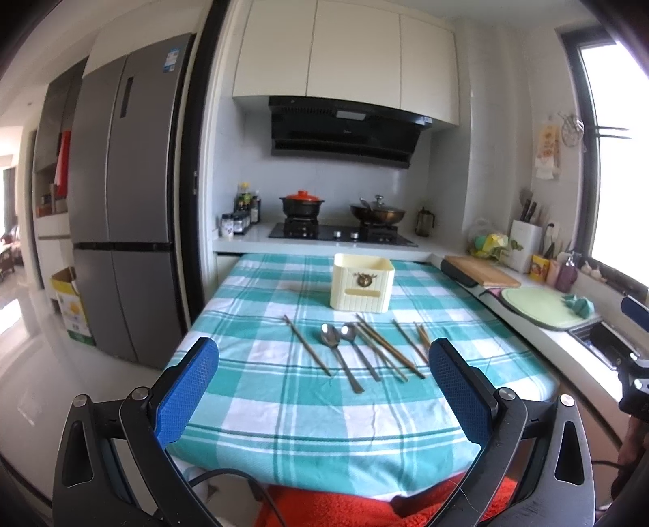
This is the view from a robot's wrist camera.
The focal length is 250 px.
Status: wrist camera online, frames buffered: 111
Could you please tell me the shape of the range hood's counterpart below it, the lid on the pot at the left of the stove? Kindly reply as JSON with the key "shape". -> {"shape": "round"}
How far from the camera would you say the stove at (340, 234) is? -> Roughly 131.8 cm.
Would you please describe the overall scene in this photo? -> This is a bright kitchen with pale cupboards, a dark range hood, a stove with two pots on it and a tall grey fridge on the left. In the foreground, a table with a checked cloth holds a light-coloured container, spoons and several chopsticks. A counter with a chopping board and other kitchen items runs along the right under a window.
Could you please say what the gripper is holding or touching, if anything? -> The gripper isn't holding anything.
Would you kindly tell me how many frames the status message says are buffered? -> 111 frames
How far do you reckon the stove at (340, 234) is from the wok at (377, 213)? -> About 22.8 cm, straight-line.
